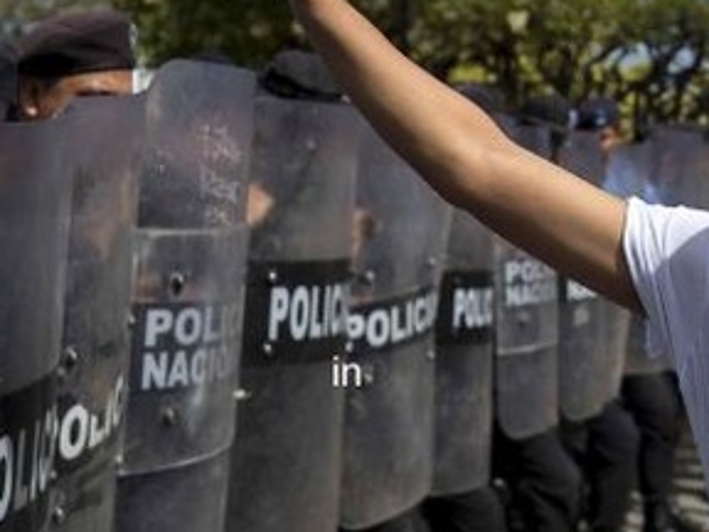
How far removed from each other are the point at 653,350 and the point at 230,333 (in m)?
1.22

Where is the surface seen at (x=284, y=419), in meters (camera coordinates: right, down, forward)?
(-0.15, 0.33, 3.27)

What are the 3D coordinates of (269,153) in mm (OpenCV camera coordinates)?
(-182, -242, 3233)

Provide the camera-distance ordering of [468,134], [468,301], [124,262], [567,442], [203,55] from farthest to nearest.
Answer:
[567,442]
[468,301]
[203,55]
[124,262]
[468,134]

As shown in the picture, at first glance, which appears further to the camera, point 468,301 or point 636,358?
point 636,358

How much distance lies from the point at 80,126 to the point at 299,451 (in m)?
1.19

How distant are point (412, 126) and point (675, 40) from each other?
17.6 meters

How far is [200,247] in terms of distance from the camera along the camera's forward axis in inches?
115

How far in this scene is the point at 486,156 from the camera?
185 centimetres

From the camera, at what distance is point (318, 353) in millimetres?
3352

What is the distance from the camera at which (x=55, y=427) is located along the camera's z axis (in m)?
2.32

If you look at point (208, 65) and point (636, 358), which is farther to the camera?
point (636, 358)

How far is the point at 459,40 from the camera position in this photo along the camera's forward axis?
18.7m

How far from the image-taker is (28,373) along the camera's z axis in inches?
84.4

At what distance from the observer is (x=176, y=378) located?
285 cm

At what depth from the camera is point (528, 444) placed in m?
4.96

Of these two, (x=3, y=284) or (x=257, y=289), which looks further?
(x=257, y=289)

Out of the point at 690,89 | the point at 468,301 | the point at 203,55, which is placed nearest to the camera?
the point at 203,55

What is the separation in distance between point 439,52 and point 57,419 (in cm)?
1696

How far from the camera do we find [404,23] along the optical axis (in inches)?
479

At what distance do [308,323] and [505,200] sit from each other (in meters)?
1.51

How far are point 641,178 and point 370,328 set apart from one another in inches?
100

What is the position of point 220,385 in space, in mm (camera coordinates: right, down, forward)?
(-262, 233, 2958)
